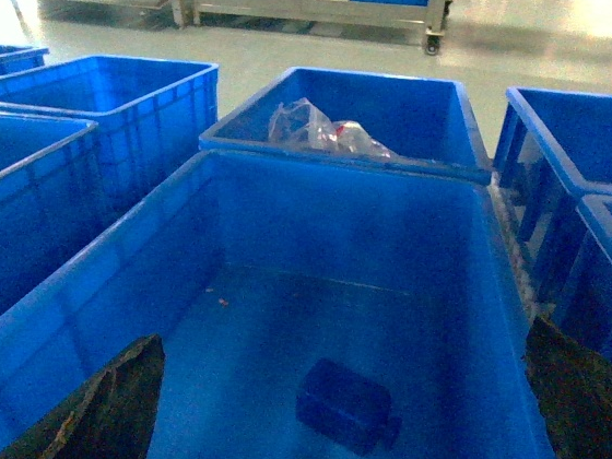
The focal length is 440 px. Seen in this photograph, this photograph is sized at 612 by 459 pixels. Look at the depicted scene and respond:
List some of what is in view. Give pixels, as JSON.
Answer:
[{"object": "clear plastic bag", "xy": [322, 130]}, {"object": "deep blue bin", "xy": [180, 263]}]

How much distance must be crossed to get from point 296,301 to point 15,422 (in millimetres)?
314

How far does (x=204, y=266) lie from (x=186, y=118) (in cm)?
42.1

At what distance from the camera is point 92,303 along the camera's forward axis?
32.8 cm

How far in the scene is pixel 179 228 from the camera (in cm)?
45.6

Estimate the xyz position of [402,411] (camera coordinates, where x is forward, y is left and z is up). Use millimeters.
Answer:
(398, -89, -168)

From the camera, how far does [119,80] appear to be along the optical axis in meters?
1.02

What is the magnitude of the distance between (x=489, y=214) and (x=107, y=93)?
0.94 meters

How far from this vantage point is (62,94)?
93.6 cm

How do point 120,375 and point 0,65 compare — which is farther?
point 0,65

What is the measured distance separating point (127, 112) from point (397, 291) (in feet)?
1.54

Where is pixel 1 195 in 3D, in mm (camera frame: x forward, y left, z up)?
(449, 310, 35)

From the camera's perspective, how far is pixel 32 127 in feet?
2.02

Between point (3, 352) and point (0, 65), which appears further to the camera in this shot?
point (0, 65)

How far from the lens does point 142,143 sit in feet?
2.36

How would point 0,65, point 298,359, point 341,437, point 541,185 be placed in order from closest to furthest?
point 341,437 < point 298,359 < point 541,185 < point 0,65

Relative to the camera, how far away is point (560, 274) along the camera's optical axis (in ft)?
1.64

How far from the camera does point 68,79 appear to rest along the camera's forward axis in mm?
946
